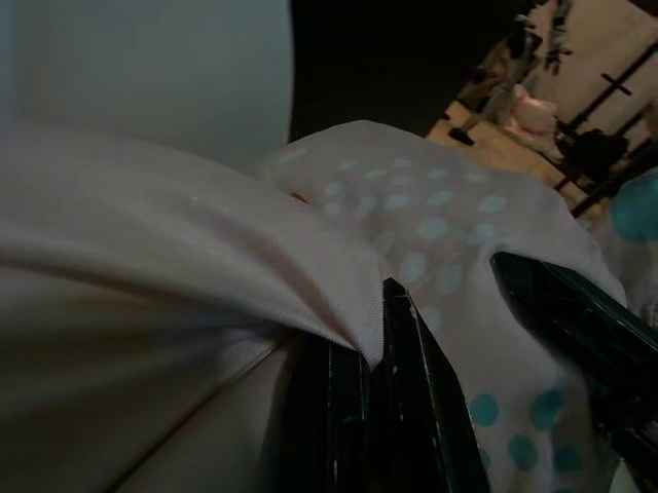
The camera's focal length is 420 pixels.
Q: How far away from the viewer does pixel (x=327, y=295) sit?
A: 8.0 cm
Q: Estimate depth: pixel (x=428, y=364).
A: 7.6 cm
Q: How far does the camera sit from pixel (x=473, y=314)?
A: 13.2 cm
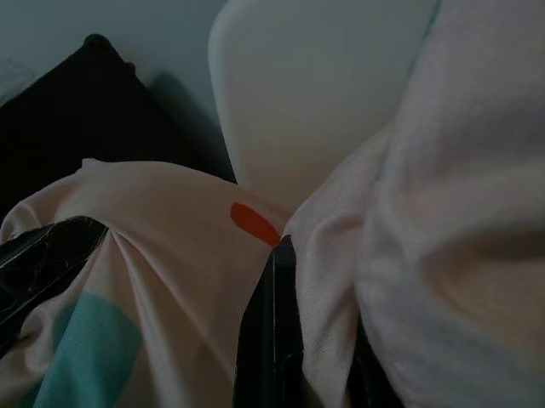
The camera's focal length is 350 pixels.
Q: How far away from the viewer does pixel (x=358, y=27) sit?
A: 36.1 cm
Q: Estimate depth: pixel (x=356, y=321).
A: 6.4 cm
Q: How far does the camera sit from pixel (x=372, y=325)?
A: 6.2 cm
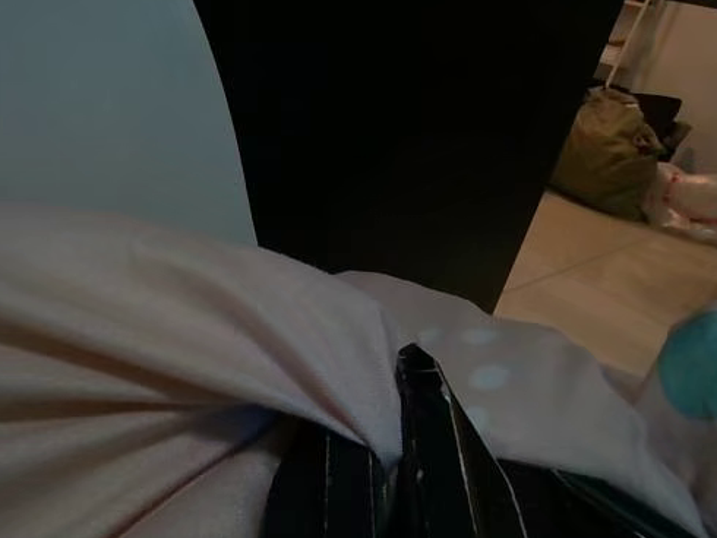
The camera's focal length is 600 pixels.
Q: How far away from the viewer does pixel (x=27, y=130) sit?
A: 29.3 cm
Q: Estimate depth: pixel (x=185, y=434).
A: 8.6 cm
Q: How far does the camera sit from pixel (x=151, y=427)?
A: 8.4 cm
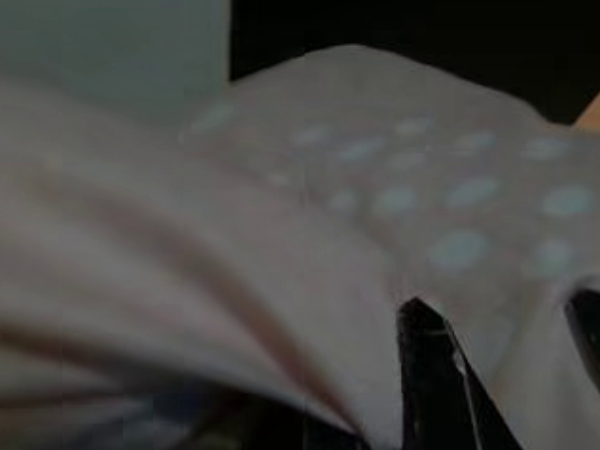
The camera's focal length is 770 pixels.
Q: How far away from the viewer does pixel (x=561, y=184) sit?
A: 20.0 cm
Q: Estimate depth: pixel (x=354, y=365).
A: 8.1 cm
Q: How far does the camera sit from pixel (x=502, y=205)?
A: 19.6 cm
